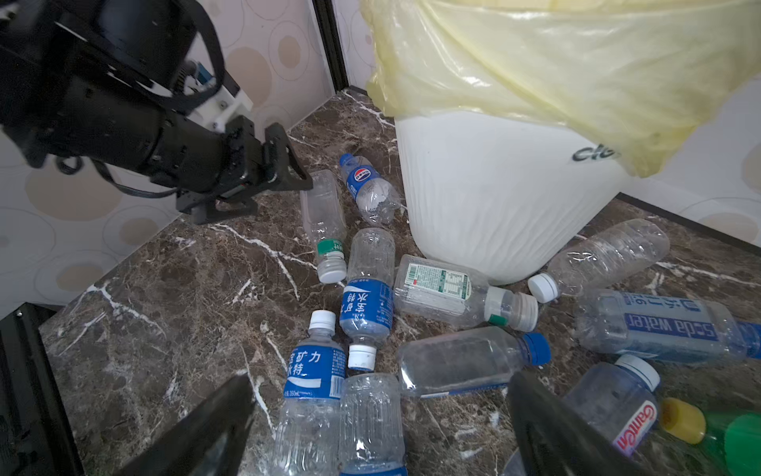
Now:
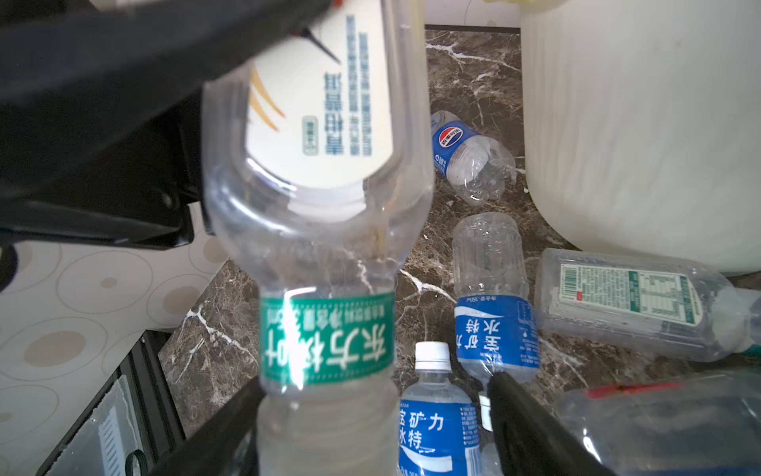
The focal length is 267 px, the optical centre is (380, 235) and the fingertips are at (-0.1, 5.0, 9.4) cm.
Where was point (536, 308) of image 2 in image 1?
[393, 290]
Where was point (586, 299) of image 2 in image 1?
[417, 284]
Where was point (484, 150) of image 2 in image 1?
[381, 189]
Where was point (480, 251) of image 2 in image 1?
[365, 251]
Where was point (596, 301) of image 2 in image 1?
[422, 285]
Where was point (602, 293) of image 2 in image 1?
[426, 281]
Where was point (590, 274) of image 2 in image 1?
[423, 270]
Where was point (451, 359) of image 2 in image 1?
[335, 324]
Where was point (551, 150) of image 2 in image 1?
[416, 201]
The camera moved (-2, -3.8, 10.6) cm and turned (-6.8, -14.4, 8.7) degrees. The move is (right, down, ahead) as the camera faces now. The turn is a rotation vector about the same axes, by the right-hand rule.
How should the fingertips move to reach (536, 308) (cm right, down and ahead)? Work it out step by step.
Same point in image 1: (393, 290)
Lens distortion: small
Corrected for the turn = (393, 290) rotated by (6.8, 14.4, -8.7) degrees = (468, 252)
Disparity in x = 468 - 536 = -68 px
Pixels from centre = 468 - 380 = 88 px
Depth = (focal length * move right - pixels from centre * move ahead) / disparity = (267 * (-2) - 88 * 10.6) / (-68) = (-534 - 932.8) / (-68) = -1466.8 / (-68) = 21.6 cm
Right of the camera ≈ 12.7 cm
Down from the camera ≈ 5.5 cm
Offset = (right, down, depth) - fingertips = (12.7, 5.5, 21.6) - (-0.1, 5.0, 9.4) = (12.8, 0.5, 12.2) cm
Would closing now pinch that exact spot? no
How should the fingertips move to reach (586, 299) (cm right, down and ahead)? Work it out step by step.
Same point in image 1: (417, 284)
Lens distortion: small
Corrected for the turn = (417, 284) rotated by (6.8, 14.4, -8.7) degrees = (493, 242)
Disparity in x = 493 - 586 = -93 px
Pixels from centre = 493 - 380 = 113 px
Depth = (focal length * move right - pixels from centre * move ahead) / disparity = (267 * (-2) - 113 * 10.6) / (-93) = (-534 - 1197.8) / (-93) = -1731.8 / (-93) = 18.6 cm
Right of the camera ≈ 14.4 cm
Down from the camera ≈ 4.2 cm
Offset = (right, down, depth) - fingertips = (14.4, 4.2, 18.6) - (-0.1, 5.0, 9.4) = (14.5, -0.8, 9.2) cm
Would closing now pinch that exact spot? no
